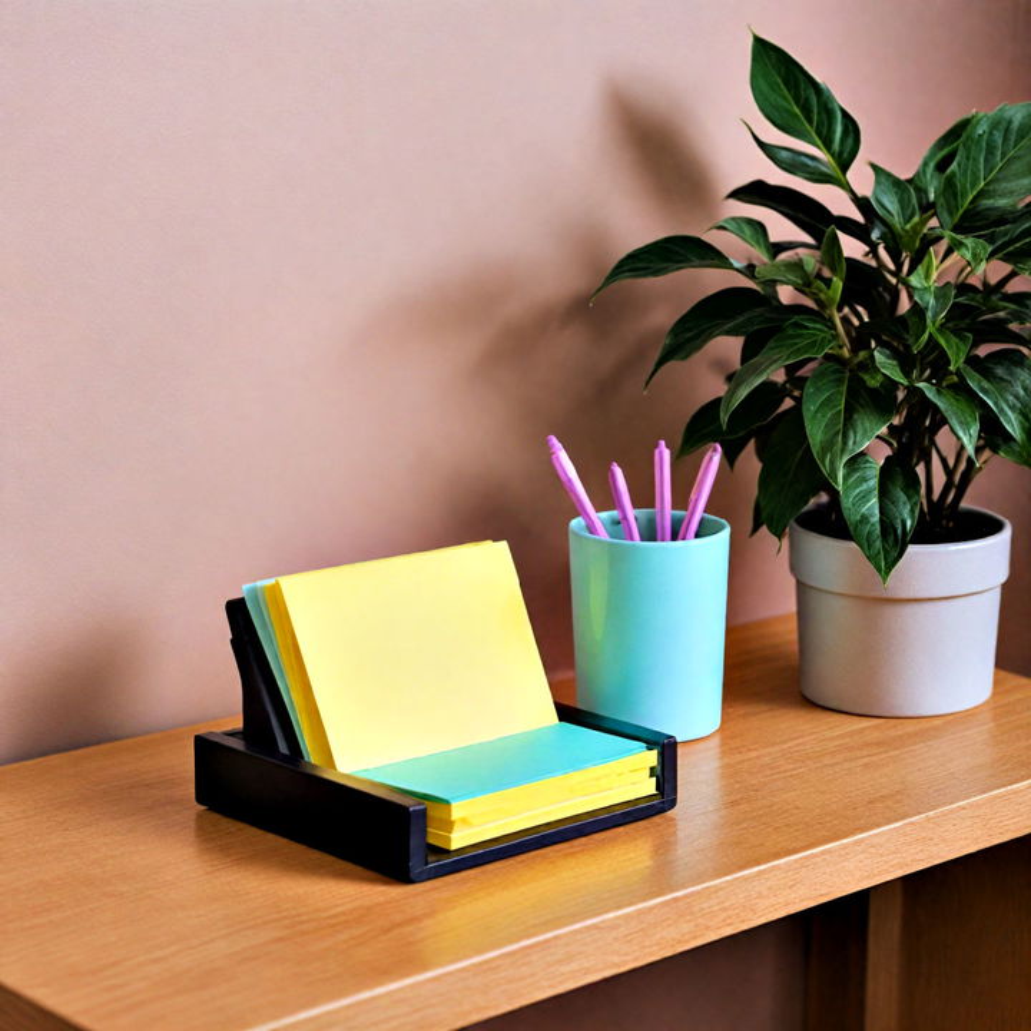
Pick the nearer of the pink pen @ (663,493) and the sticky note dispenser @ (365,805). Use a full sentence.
Looking at the pink pen @ (663,493) and the sticky note dispenser @ (365,805), the camera sits closer to the sticky note dispenser.
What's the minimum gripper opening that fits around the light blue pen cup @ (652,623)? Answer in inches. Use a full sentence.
The light blue pen cup @ (652,623) is approximately 2.4 in in width.
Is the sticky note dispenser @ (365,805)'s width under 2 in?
no
